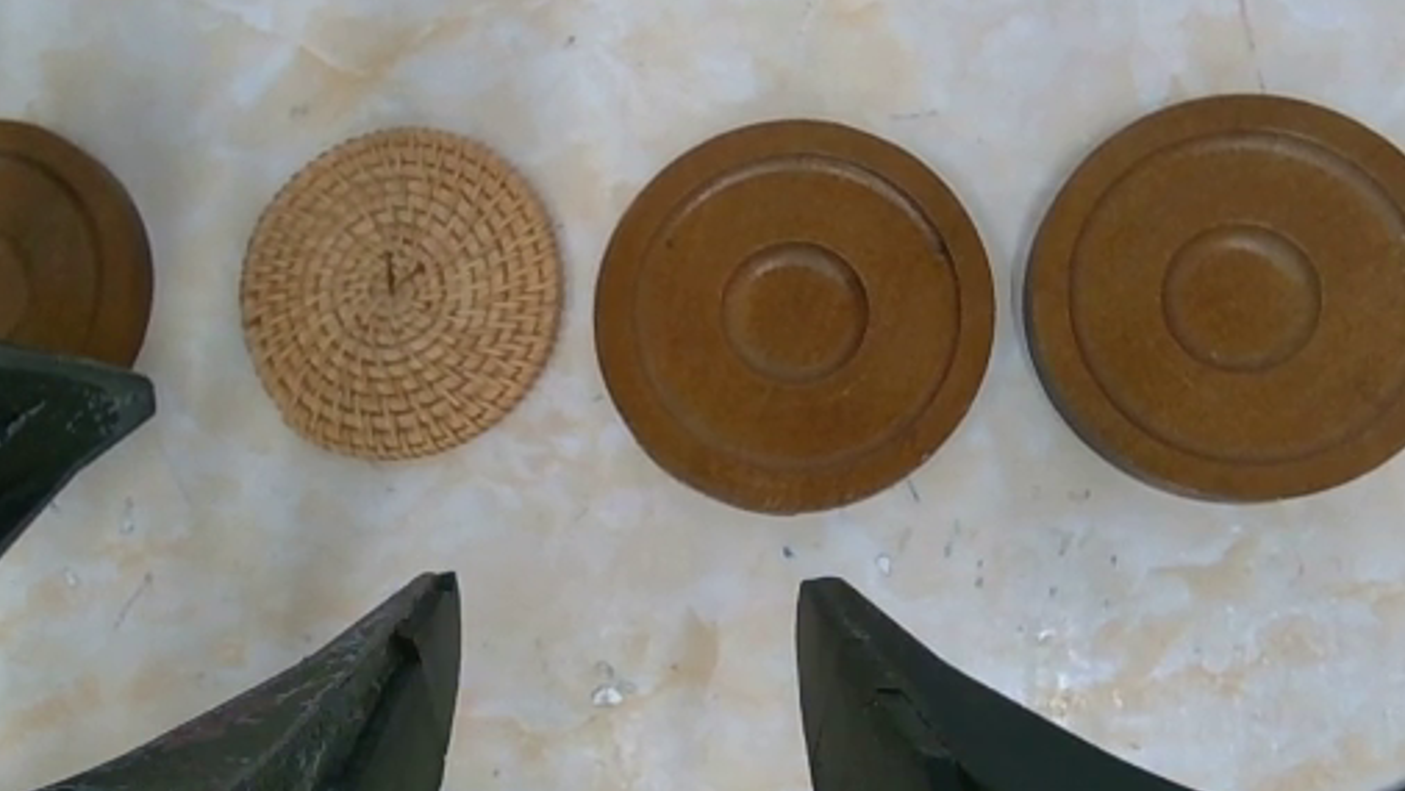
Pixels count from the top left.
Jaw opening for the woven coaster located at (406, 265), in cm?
About 9.6 cm.
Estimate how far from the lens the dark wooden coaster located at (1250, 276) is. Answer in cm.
About 28.7 cm.
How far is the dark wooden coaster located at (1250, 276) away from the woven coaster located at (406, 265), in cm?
About 23.3 cm.
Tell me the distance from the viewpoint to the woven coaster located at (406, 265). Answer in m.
About 0.318 m.
